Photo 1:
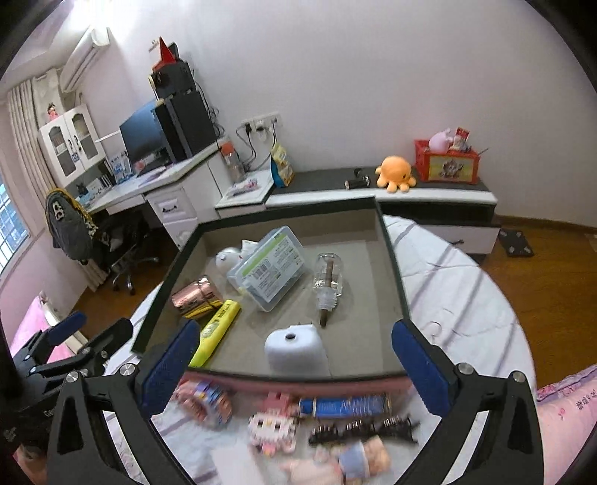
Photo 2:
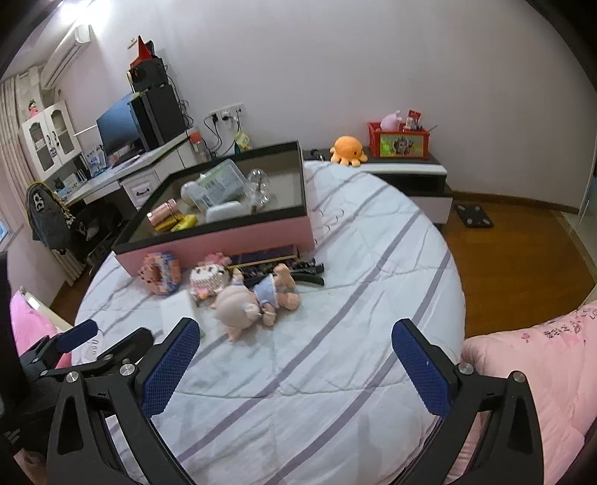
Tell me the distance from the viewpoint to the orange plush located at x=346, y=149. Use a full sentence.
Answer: The range from the camera to the orange plush located at x=346, y=149 is 41 inches.
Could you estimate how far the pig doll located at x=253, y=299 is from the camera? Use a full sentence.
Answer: Looking through the camera, the pig doll located at x=253, y=299 is about 8 inches away.
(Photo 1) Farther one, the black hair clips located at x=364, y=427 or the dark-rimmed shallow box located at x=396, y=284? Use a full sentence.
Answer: Between the black hair clips located at x=364, y=427 and the dark-rimmed shallow box located at x=396, y=284, the object deeper in the scene is the dark-rimmed shallow box.
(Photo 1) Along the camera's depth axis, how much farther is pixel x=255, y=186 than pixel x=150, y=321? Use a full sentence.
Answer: From the viewpoint, pixel x=255, y=186 is farther than pixel x=150, y=321 by approximately 37 inches.
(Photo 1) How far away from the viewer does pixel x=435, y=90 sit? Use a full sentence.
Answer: Pixel x=435, y=90 sits 31 inches from the camera.
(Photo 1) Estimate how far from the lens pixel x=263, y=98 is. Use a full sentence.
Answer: The z-distance from the camera to pixel x=263, y=98 is 42 inches.
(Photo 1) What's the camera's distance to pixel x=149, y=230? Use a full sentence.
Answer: Pixel x=149, y=230 is at a depth of 63 inches.
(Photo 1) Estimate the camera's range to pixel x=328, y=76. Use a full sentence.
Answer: As far as I can tell, pixel x=328, y=76 is 36 inches from the camera.
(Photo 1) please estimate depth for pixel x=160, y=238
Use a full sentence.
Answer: The distance from the camera to pixel x=160, y=238 is 80 inches.
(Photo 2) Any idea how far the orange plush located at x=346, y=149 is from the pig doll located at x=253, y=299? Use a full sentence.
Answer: Measured point to point, the orange plush located at x=346, y=149 and the pig doll located at x=253, y=299 are 41 inches apart.
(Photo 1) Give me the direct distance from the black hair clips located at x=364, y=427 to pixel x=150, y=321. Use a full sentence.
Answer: The distance from the black hair clips located at x=364, y=427 to pixel x=150, y=321 is 10 inches.
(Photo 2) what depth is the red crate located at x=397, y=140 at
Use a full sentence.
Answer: The red crate located at x=397, y=140 has a depth from the camera of 40 inches.
